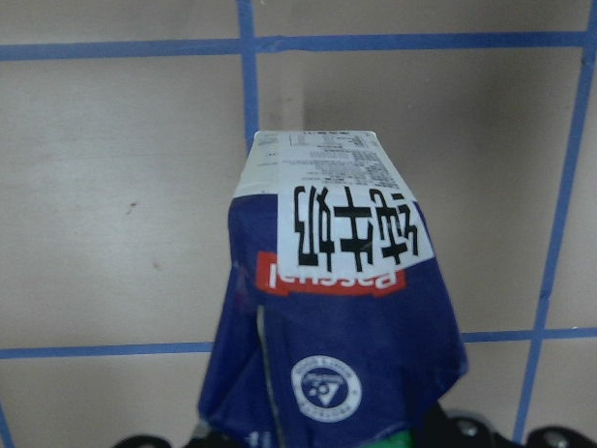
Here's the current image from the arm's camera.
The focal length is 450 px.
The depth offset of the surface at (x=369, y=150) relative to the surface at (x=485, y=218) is -12.7 centimeters.
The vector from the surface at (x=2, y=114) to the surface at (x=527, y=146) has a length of 37.8 centimeters.
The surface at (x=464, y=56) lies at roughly 31.0 centimeters from the camera.
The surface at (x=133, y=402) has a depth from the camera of 40.3 centimeters.
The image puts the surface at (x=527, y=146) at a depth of 33.3 centimeters.
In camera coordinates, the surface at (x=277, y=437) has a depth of 11.2 centimeters.
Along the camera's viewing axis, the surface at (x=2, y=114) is 31.5 centimeters out.
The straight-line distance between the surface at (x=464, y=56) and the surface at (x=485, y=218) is 12.2 centimeters.
